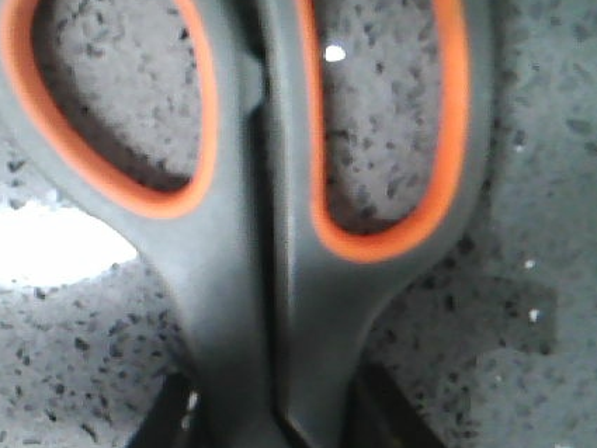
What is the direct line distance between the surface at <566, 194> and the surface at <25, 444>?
107 millimetres
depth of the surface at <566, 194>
120 millimetres
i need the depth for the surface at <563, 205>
121 millimetres
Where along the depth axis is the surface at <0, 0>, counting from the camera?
103 millimetres
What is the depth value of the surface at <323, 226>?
108 millimetres
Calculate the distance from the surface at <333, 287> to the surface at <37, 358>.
56 millimetres
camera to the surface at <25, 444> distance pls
126 millimetres
